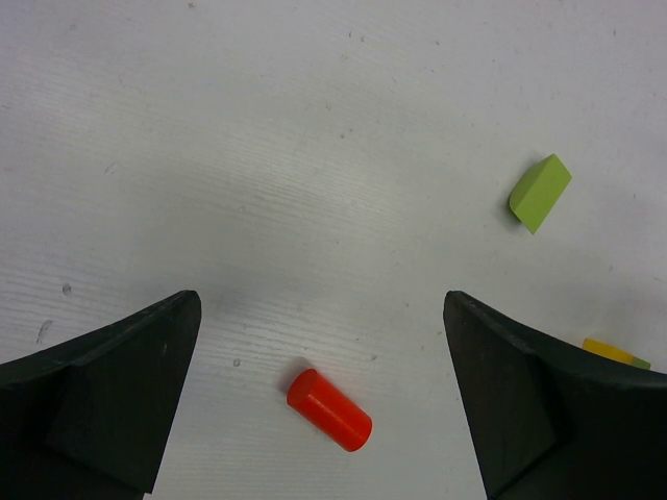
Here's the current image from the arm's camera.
Q1. Of the lime green wedge and the red-orange cylinder at column 329, row 409, how many sit further left in the photo than the red-orange cylinder at column 329, row 409: one or none?
A1. none

Q2. Would denying that the lime green wedge is to the right of the red-orange cylinder at column 329, row 409 be a mistake?
A2. yes

Q3. If you slide a sheet of paper down over the printed photo from its top edge, which of the lime green wedge or the red-orange cylinder at column 329, row 409 gets hidden first?
A3. the lime green wedge

Q4. After rotating the image 180 degrees, would the lime green wedge be shown lower than the red-orange cylinder at column 329, row 409?
A4. yes

